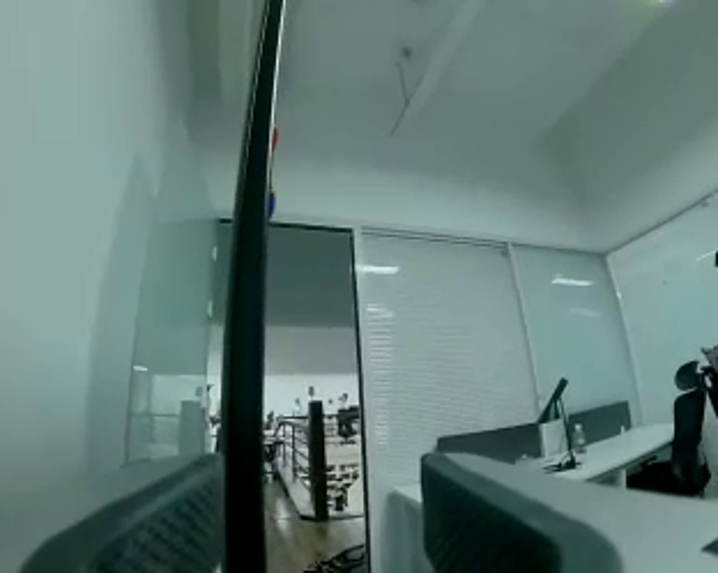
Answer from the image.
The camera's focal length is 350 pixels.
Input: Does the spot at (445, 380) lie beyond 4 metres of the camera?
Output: No.
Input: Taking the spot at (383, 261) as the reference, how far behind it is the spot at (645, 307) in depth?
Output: About 0.38 metres.
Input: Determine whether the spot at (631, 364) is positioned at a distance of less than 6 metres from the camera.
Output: Yes.
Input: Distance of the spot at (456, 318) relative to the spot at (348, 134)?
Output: About 1.57 metres.
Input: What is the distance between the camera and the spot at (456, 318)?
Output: About 2.30 metres.
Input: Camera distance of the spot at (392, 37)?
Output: About 2.17 metres.
